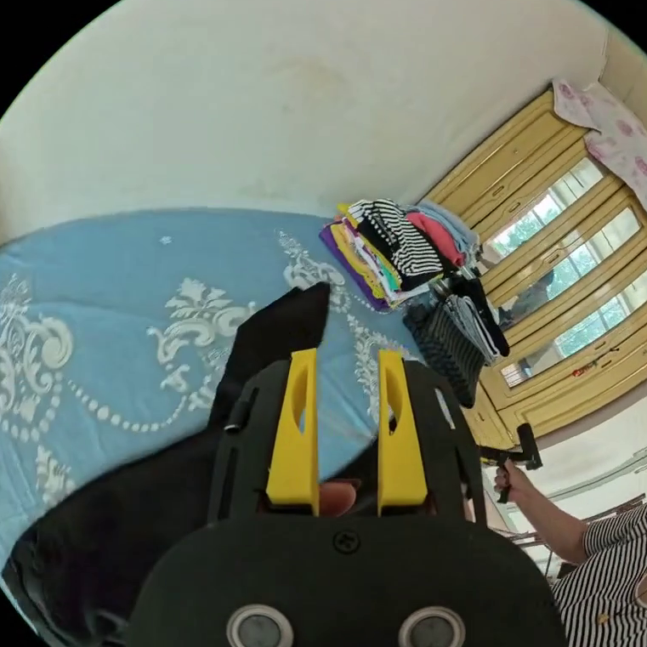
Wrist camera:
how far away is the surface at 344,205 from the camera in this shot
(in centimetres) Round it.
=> 79 cm.
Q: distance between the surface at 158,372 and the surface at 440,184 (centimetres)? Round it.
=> 153 cm.
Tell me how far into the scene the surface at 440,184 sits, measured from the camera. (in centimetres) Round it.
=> 117 cm.
